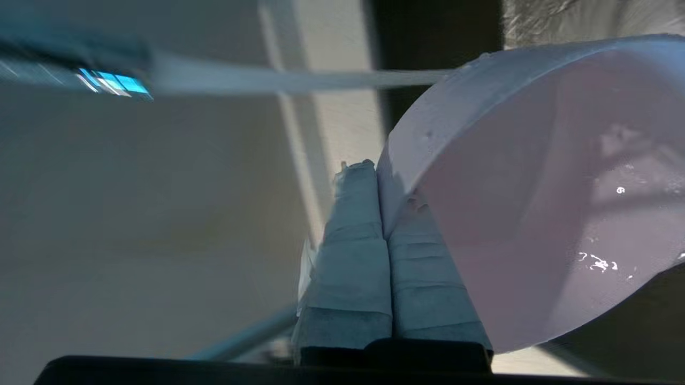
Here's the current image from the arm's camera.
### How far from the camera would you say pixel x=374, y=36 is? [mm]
About 419 mm.

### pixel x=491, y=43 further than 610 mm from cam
no

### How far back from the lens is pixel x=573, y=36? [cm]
That's 40.4 cm.

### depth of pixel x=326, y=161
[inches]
Roughly 22.4 in.

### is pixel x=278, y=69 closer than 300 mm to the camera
no

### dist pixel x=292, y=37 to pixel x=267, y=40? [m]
Estimated: 0.038 m.

